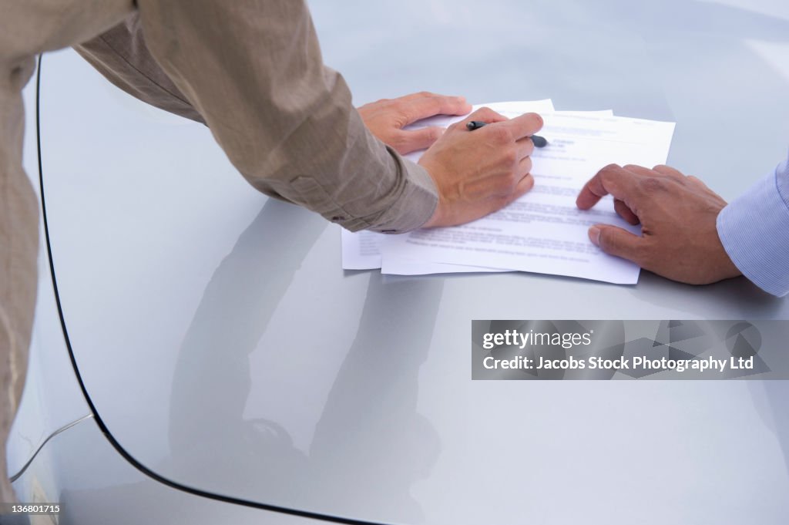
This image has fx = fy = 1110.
depth of the pen at column 533, row 137
Roughly is fine. Don't use digits.

One hundred centimetres

How far from the camera would you say the white document at column 548, row 207 is? Roughly is fine. Don't use digits.

Ninety-six centimetres

I'd like the distance from the camera to the spot at column 764, row 257. Roughly is fine. Don't use digits.

Eighty-seven centimetres

Guess how far the spot at column 575, row 113 is from the lens. Roughly is fine. Don't use digits.

One hundred three centimetres

Estimate depth: the spot at column 12, row 266. Roughly is fine. Don't use digits.

Fifty-nine centimetres

How far from the camera would you say the spot at column 589, row 406 is? Roughly is fine. Don't use digits.

Eighty-three centimetres

